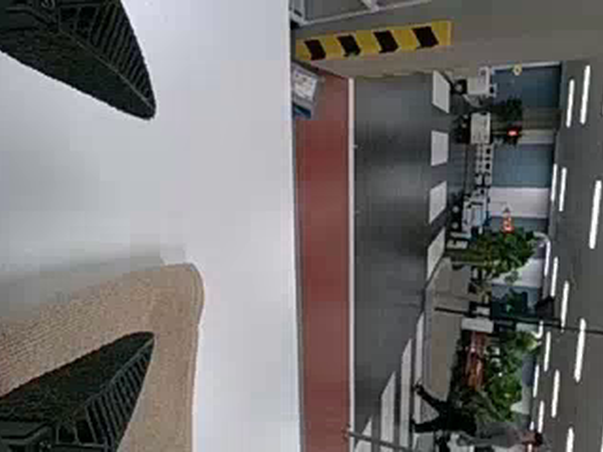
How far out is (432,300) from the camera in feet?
22.414

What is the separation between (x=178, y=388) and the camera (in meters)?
0.336

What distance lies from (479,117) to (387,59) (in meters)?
8.915

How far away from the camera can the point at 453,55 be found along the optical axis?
2.096 metres

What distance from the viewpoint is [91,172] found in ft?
0.938

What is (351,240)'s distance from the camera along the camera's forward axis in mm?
3352

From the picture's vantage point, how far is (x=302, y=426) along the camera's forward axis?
2734 mm

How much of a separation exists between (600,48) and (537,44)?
0.361m

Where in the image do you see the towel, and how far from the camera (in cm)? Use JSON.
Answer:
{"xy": [172, 319], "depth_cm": 32.0}

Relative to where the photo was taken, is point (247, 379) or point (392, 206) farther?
point (392, 206)

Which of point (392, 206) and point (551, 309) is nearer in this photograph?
point (392, 206)

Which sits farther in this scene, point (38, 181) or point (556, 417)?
point (556, 417)

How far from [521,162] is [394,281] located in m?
11.627

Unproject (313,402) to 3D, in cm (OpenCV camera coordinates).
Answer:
(8.9, 124.6, 288.1)

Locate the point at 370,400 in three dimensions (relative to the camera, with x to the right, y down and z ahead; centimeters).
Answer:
(70.4, 177.8, 413.0)

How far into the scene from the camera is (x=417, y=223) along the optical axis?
5.741m

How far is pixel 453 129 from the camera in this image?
28.369 feet

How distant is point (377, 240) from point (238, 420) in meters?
3.701
